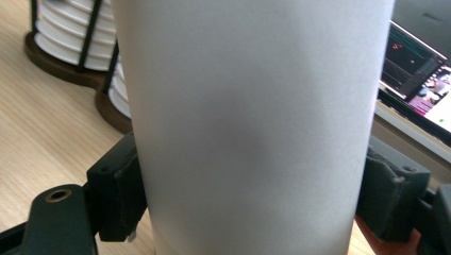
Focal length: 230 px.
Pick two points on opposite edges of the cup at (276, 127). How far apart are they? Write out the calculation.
Physical size ≈ 6.0 cm
Edge pixels: (133, 127), (370, 127)
Apparent size = 370 - 133 = 237 px
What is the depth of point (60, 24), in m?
0.215
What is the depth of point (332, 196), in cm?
5.8
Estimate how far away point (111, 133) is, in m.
0.208
